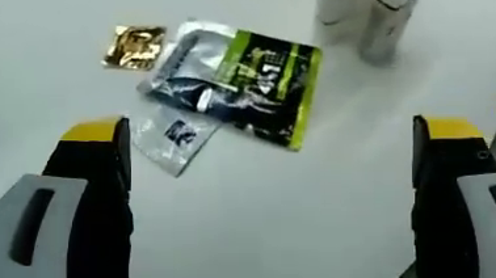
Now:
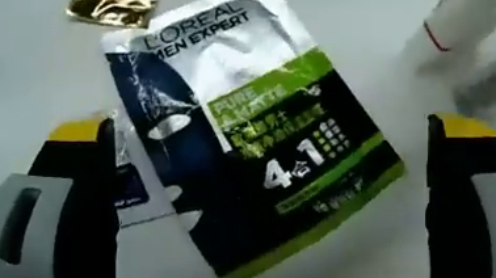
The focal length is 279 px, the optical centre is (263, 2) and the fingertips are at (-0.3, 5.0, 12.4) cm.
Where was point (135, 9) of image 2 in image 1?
[146, 59]
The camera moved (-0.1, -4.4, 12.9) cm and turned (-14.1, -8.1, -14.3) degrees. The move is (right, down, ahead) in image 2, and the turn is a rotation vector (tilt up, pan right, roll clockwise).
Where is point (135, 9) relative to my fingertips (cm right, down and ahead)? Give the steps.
Match in image 1: (146, 59)
Lens distortion: significant, but it mostly cancels in the depth
Corrected for the turn = (146, 59) rotated by (14.1, 8.1, 14.3) degrees = (189, -35)
Shift in x = 189 - 135 = 54 px
Pixels from centre = 189 - 263 = -74 px
Depth = (focal length × move right - pixels from centre × move ahead) / shift = (279 × (-0.1) - (-74) × 12.9) / 54 = (-27.9 - (-954.6)) / 54 = 926.7 / 54 = 17.2 cm
Right of the camera ≈ -8.5 cm
Down from the camera ≈ 0.5 cm
From the fingertips = (right, down, depth) - fingertips = (-8.5, 0.5, 17.2) - (-0.3, 5.0, 12.4) = (-8.2, -4.5, 4.8) cm
Would closing now pinch that exact spot? no
